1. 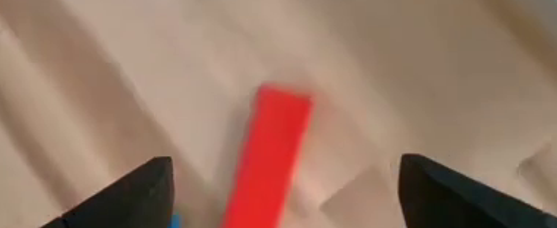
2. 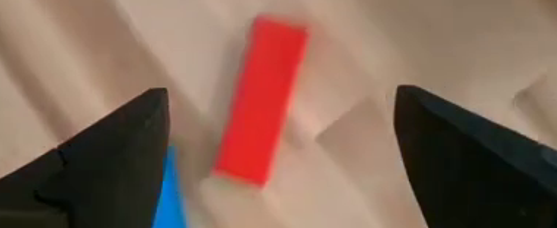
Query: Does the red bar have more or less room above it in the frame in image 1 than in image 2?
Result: more
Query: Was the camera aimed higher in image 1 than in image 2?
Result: yes
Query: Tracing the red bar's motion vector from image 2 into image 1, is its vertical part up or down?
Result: down
